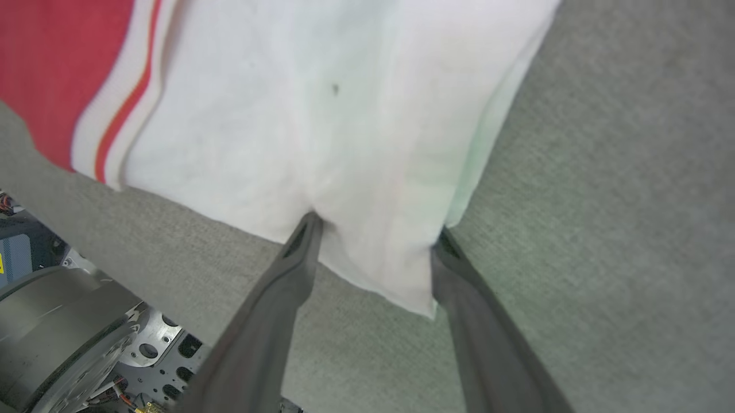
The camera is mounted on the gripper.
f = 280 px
If you measured from the camera, would point 637,330 or point 623,36 be closer? Answer: Point 623,36.
Say whether point 613,256 is located less than 0.043m from the camera that shot this. Answer: No.
How distant is point 563,19 from point 574,216? Round it. Answer: 0.06m.
i need the depth for point 574,216
Round it. Answer: 0.08m.
What's the distance to point 229,391 from the camera position? Round it. Answer: 0.05m.
Tell me how far into the scene point 474,295 sits, measured from the camera. Round it. Answer: 0.07m.
What distance separates point 563,19 from the camera? Round it. Answer: 0.07m.
